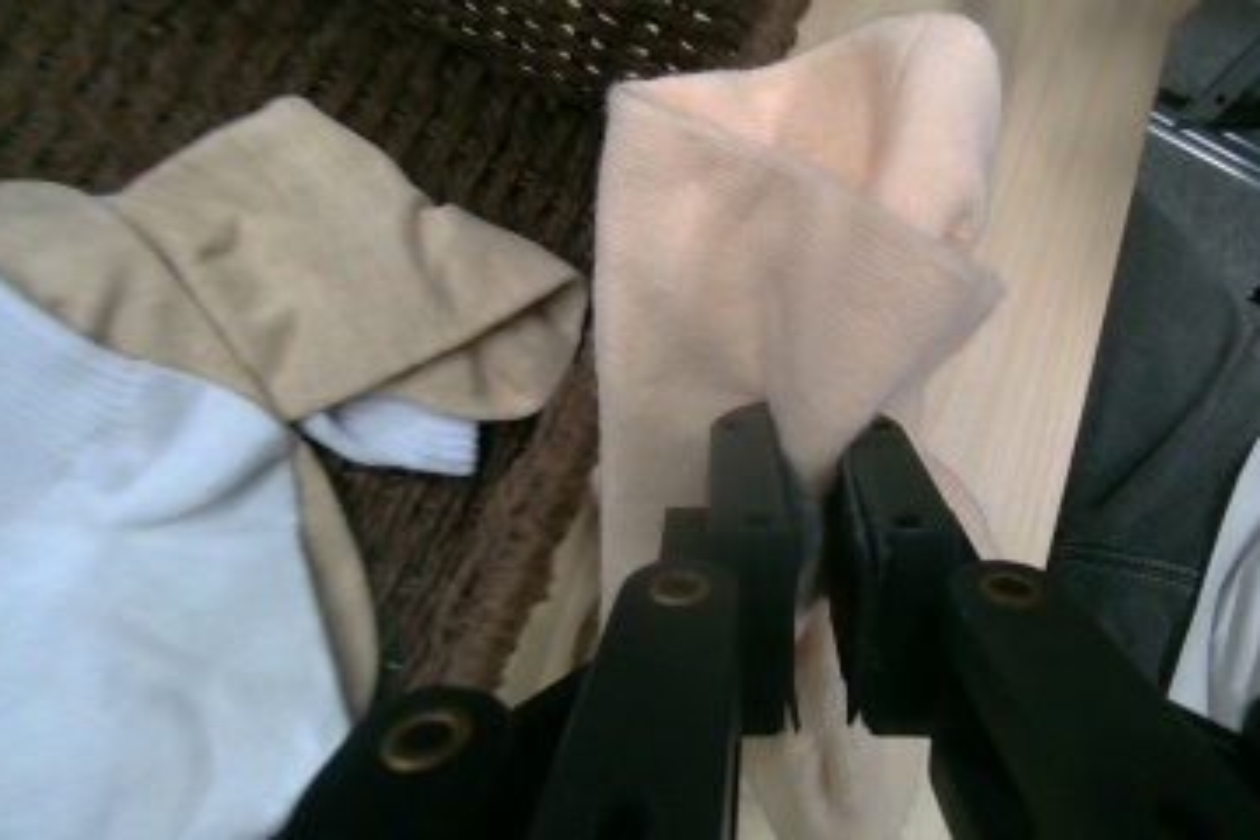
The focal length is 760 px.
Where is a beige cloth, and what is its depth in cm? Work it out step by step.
Pixel: (274, 271)
Opposite edges: (231, 391), (337, 128)
Size in pixels = √((337 − 231)² + (391 − 128)²) = 284 px
Physical size ≈ 7.7 cm
Distance from the camera = focal length × physical size ÷ size in pixels = 760 × 7.7 ÷ 284 = 20.6 cm
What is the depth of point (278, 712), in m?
0.184
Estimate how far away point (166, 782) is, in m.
0.176
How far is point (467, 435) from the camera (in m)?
0.216
